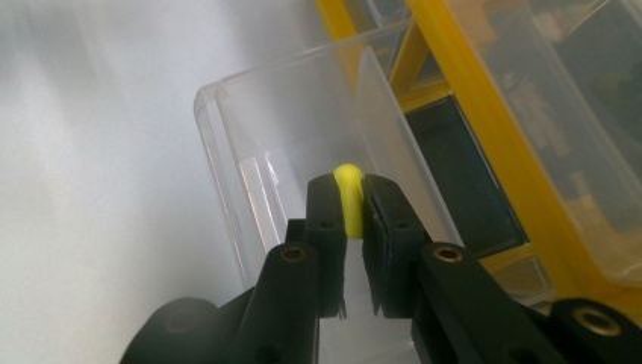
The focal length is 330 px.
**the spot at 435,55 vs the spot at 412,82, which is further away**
The spot at 412,82.

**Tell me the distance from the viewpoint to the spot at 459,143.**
~22.0 centimetres.

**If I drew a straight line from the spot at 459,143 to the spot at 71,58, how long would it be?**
~29.8 centimetres.

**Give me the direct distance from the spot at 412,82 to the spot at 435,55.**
~7.1 centimetres.

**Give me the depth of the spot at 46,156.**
~23.4 centimetres.

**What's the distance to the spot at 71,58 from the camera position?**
~25.5 centimetres.

